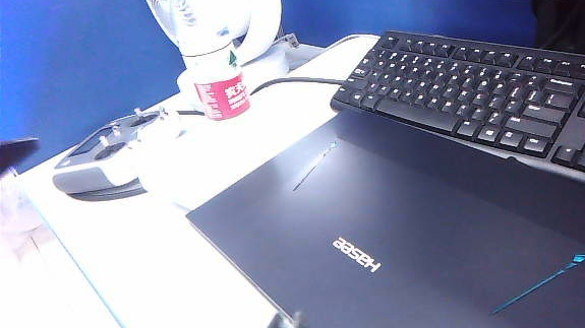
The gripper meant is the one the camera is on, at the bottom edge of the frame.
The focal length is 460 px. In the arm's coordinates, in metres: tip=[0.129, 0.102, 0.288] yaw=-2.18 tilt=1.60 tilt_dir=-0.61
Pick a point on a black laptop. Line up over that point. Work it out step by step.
Black laptop: pixel (437, 260)
Spot straight below the gripper: below the image
Error right in the image ≈ 0.048 m
Error up in the image ≈ 0.195 m
Image right, in the arm's axes = (cos(yaw), sin(yaw)) = (cos(-2.18), sin(-2.18)) = (-0.572, -0.820)
Image up, in the arm's axes = (-sin(yaw), cos(yaw)) = (0.820, -0.572)
Move = error right * image right + error up * image up = 0.048 * (-0.572, -0.820) + 0.195 * (0.820, -0.572) = (0.132, -0.151) m
New position = tip + move = (0.129, 0.102) + (0.132, -0.151) = (0.261, -0.049) m
Distance to move = sqrt(0.132^2 + (-0.151)^2) = 0.201 m
Lined up to begin with (within 0.02 m)? 0.201 >= 0.02, so no
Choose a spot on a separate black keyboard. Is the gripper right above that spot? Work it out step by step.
Separate black keyboard: pixel (571, 115)
Spot straight below the gripper: below the image
Error right in the image ≈ 0.204 m
Error up in the image ≈ 0.344 m
Image right, in the arm's axes = (cos(yaw), sin(yaw)) = (cos(-2.18), sin(-2.18)) = (-0.572, -0.820)
Image up, in the arm's axes = (-sin(yaw), cos(yaw)) = (0.820, -0.572)
Move = error right * image right + error up * image up = 0.204 * (-0.572, -0.820) + 0.344 * (0.820, -0.572) = (0.165, -0.364) m
New position = tip + move = (0.129, 0.102) + (0.165, -0.364) = (0.294, -0.262) m
Distance to move = sqrt(0.165^2 + (-0.364)^2) = 0.400 m
Lined up (within 0.02 m)? 0.400 >= 0.02, so no
